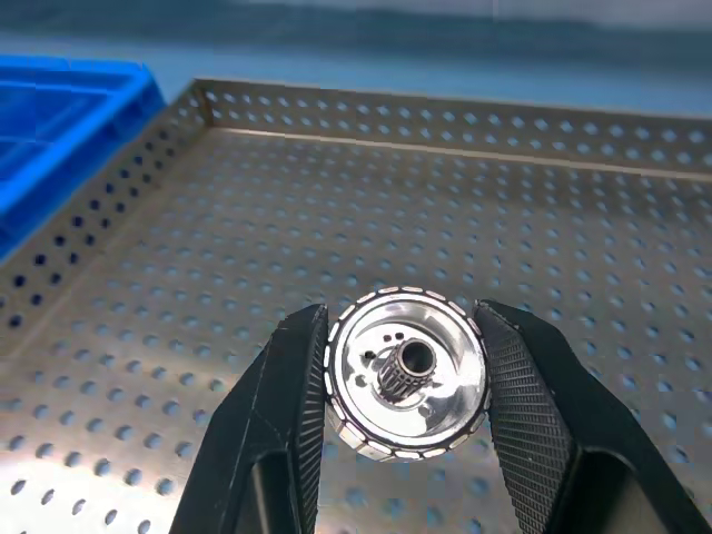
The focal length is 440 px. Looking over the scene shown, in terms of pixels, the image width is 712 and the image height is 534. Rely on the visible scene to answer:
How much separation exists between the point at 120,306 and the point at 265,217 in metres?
0.11

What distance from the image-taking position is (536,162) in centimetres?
32.8

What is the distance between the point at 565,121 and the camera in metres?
0.31

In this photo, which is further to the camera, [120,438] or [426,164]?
[426,164]

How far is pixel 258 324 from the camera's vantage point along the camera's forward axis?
0.813ft

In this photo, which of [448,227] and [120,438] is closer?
[120,438]

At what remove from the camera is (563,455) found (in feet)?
0.20

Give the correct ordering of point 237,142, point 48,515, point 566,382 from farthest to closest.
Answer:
point 237,142
point 48,515
point 566,382

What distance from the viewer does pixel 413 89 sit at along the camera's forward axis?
406mm

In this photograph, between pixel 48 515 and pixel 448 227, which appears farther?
pixel 448 227

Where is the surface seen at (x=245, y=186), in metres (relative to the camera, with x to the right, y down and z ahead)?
(-0.080, -0.061, 0.332)

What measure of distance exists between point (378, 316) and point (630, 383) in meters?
0.19

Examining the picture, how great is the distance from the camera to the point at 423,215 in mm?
304

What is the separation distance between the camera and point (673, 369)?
221 mm

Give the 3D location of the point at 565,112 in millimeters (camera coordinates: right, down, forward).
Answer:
(148, -107, 303)

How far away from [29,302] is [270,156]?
192 millimetres

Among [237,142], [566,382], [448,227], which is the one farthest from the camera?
[237,142]

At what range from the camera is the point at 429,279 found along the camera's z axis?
0.27 metres

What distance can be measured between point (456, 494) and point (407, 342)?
5.37 inches

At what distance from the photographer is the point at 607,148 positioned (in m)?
0.31

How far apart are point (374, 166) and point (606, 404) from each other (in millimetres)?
292

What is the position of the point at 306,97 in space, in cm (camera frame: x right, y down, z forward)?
(-3.5, -13.1, 33.9)

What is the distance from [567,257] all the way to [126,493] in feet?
0.88
